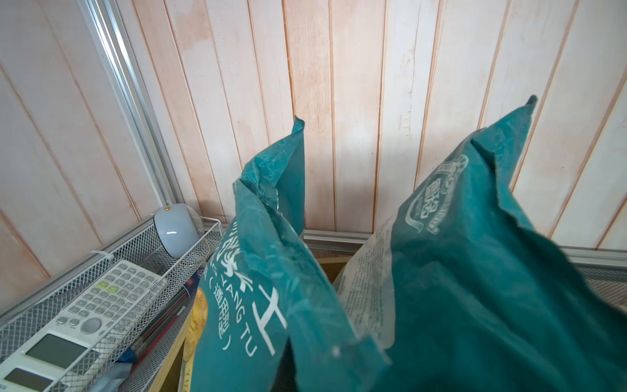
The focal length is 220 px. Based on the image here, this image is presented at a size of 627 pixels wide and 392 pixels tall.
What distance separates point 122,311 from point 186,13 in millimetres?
423

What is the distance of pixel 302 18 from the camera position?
0.315 meters

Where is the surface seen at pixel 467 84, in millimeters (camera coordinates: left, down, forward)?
(-221, -152, 304)

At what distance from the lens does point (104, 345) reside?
0.861 ft

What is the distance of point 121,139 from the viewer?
15.82 inches

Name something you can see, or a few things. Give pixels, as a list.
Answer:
- fertilizer bag [257,305]

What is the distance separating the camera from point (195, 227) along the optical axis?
1.277 feet

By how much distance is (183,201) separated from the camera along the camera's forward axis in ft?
1.663

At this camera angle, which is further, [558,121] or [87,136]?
[87,136]

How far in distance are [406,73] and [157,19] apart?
0.404 meters

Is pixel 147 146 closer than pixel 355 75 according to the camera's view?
No

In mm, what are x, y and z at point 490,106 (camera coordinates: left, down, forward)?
(-257, -124, 309)

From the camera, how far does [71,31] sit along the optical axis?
1.076 ft

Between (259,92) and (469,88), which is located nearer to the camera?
(469,88)

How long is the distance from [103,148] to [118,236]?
0.145m

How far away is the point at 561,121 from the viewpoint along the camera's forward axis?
297mm

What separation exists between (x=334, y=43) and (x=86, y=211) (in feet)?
1.518

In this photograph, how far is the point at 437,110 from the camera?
1.069 feet
